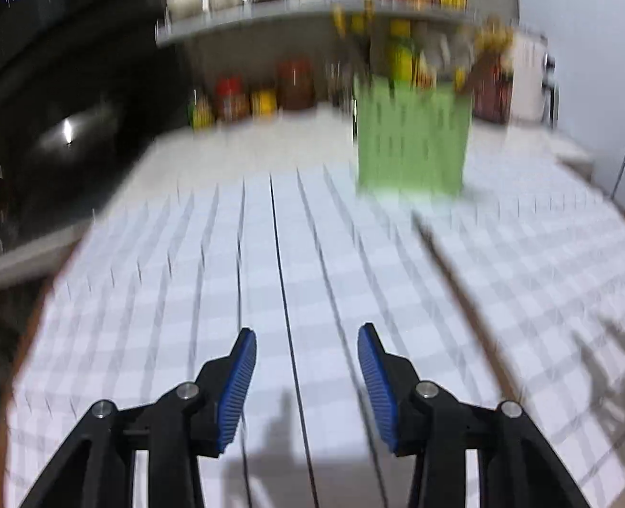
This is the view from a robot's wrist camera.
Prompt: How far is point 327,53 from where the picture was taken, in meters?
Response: Point 327,53 has a depth from the camera of 0.657 m.

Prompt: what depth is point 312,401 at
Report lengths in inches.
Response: Relative to the camera, point 312,401 sits at a depth of 7.0 in.

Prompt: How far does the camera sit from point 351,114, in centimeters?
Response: From the lens, point 351,114 is about 64.3 cm away.

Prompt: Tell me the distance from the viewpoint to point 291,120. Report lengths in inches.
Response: Point 291,120 has a depth from the camera of 25.7 in.

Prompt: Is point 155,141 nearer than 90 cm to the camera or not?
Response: yep

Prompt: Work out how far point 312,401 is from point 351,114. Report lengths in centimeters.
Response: The segment joining point 312,401 and point 351,114 has a length of 64.0 cm.

